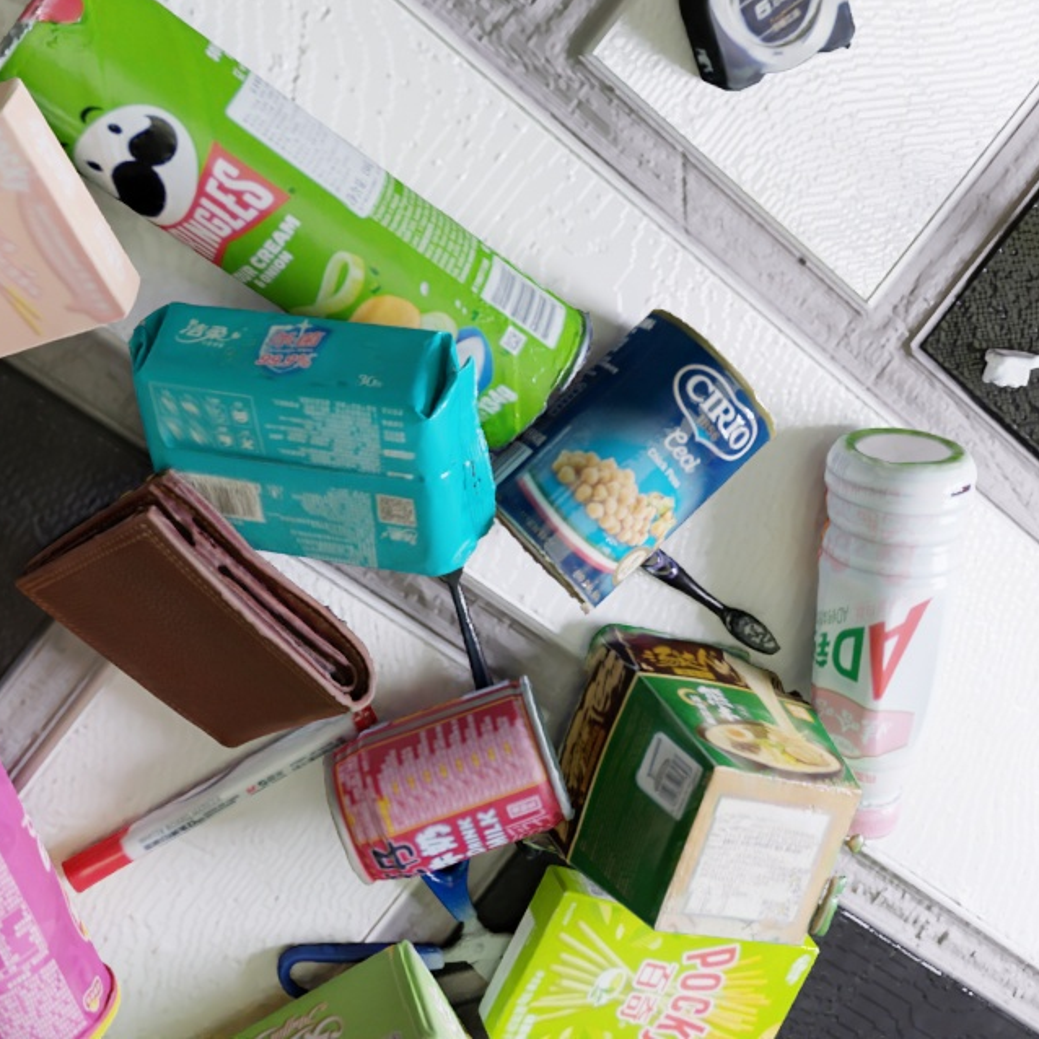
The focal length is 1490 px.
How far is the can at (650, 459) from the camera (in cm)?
62.7
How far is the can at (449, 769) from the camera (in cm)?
64.4
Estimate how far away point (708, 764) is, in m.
0.619
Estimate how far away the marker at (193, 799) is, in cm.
65.1
